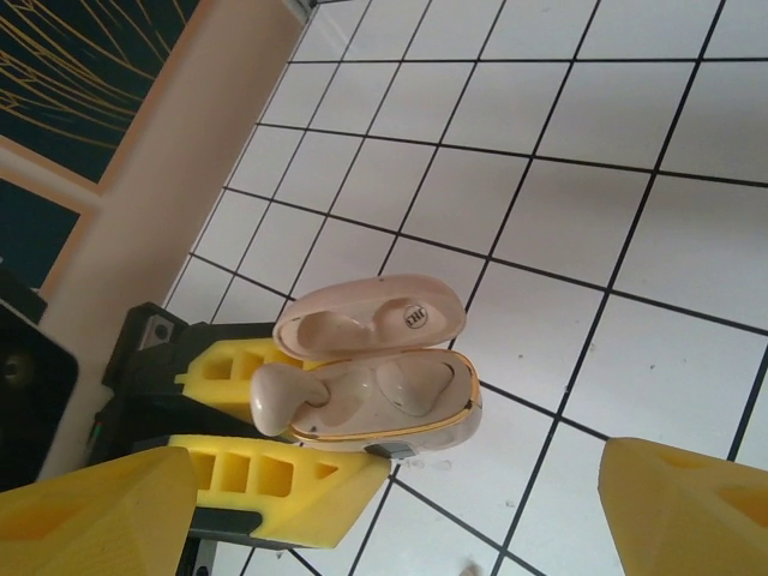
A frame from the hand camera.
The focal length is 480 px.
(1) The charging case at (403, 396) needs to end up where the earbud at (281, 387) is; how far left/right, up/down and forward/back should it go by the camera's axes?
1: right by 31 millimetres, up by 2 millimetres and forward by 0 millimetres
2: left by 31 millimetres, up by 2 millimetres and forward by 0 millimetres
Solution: 2
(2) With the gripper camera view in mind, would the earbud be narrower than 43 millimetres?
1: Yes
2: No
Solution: 1
